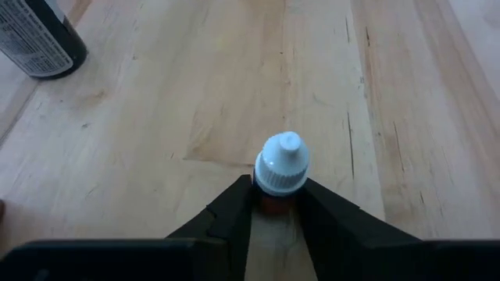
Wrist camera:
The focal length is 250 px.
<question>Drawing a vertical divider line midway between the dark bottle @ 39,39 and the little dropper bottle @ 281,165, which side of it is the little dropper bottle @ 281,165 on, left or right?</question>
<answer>right</answer>
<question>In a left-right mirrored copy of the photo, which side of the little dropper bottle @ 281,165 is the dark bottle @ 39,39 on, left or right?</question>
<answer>right</answer>
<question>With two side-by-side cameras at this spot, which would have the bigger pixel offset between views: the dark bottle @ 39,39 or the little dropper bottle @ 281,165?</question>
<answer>the little dropper bottle</answer>
